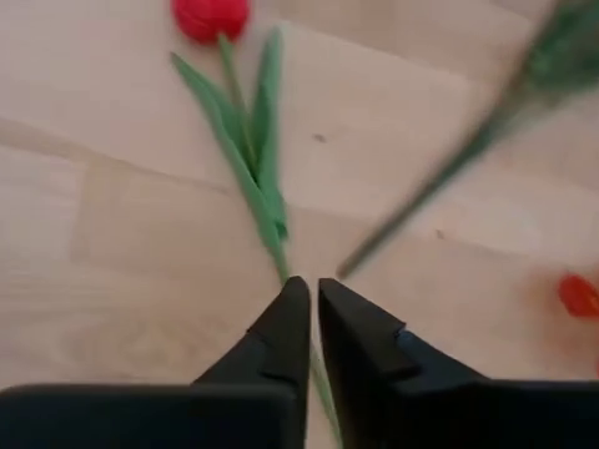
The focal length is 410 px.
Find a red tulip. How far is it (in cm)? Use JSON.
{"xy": [207, 18], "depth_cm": 18.5}
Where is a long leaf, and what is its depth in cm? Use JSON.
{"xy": [196, 81], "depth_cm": 19.1}
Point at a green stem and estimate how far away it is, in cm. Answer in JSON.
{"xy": [251, 157], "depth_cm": 19.5}
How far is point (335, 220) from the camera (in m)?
0.21
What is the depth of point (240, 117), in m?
0.19
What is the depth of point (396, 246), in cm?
21.3
